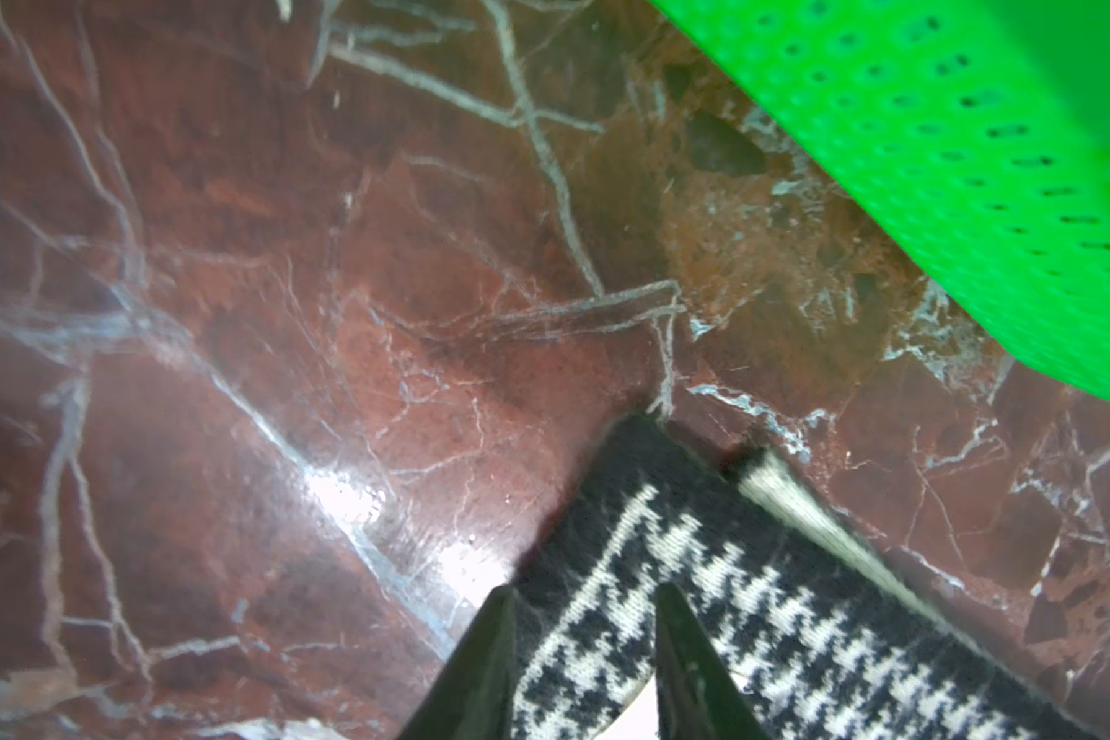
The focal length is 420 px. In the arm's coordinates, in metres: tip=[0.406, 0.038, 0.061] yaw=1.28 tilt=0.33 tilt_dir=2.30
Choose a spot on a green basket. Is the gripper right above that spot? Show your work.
Green basket: pixel (990, 117)
Going straight down, the gripper lands at: (560, 502)
Error right in the picture ≈ 0.058 m
Error up in the picture ≈ 0.090 m
Picture right, in the arm's axes = (cos(yaw), sin(yaw)) = (cos(1.28), sin(1.28)) = (0.287, 0.958)
Picture up, in the arm's axes = (-sin(yaw), cos(yaw)) = (-0.958, 0.287)
Move = error right × picture right + error up × picture up = 0.058 × (0.287, 0.958) + 0.090 × (-0.958, 0.287) = (-0.070, 0.081) m
New position = tip + move = (0.406, 0.038) + (-0.070, 0.081) = (0.336, 0.119) m
Length of the move = √((-0.070)² + 0.081²) = 0.107 m
Lined up (within 0.02 m)? 0.107 ≥ 0.02, so no
